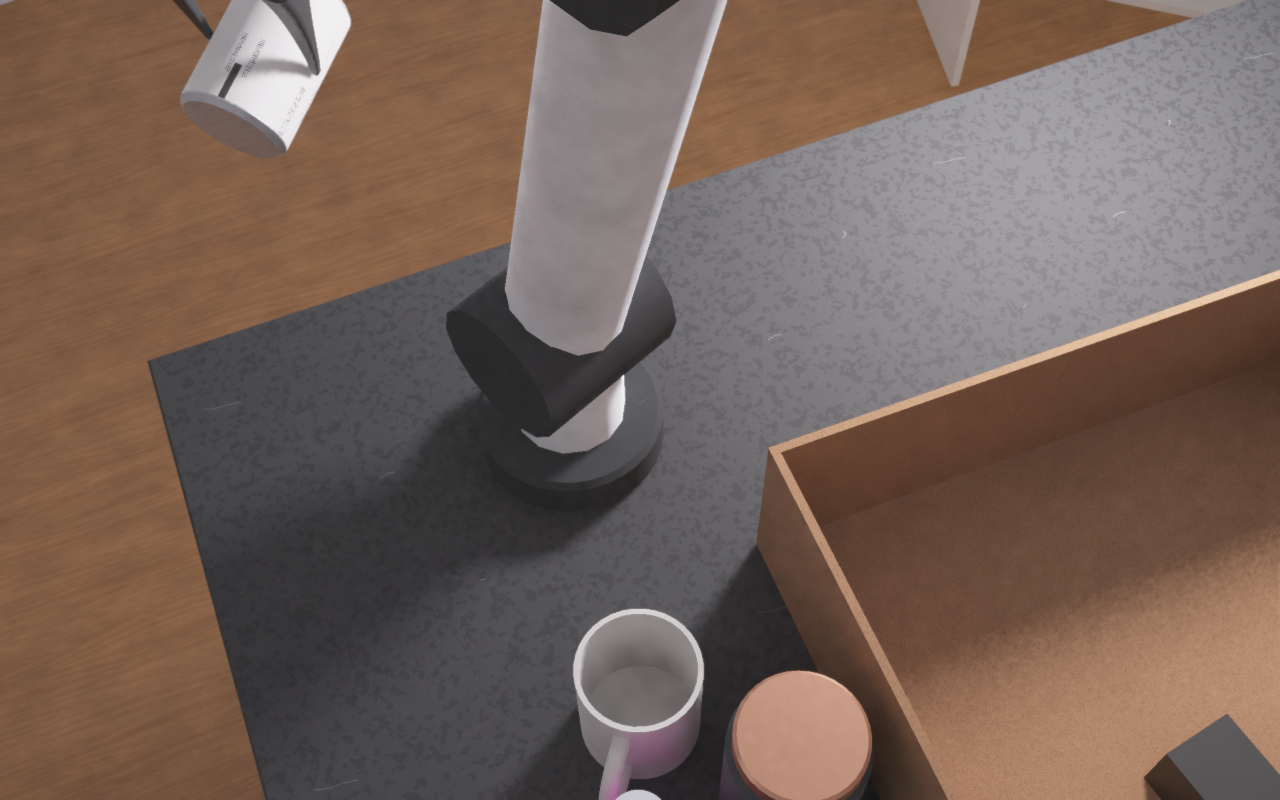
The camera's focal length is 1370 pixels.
Has the jar at (797, 742) got more than 50 cm of space between it and the camera?
Answer:
yes
Has the mug at (638, 691) got more than 200 cm of space between it and the camera?
Answer:
no
Has the can at (260, 76) got more than 40 cm of space between it and the camera?
Answer:
yes
Has the surface at (1197, 97) got more than 50 cm of space between it and the camera?
Answer:
yes
Has the surface at (877, 583) got more than 60 cm of space between it and the camera?
Answer:
yes
Has the surface at (682, 175) got more than 400 cm of space between it and the camera?
Answer:
no
Estimate the depth separation of the surface at (710, 68) relative to the surface at (1134, 740). In cm, please. Digits only.
Answer:
163.1
Range to the surface at (946, 631), in cm? Digits only.
Answer:
84.0
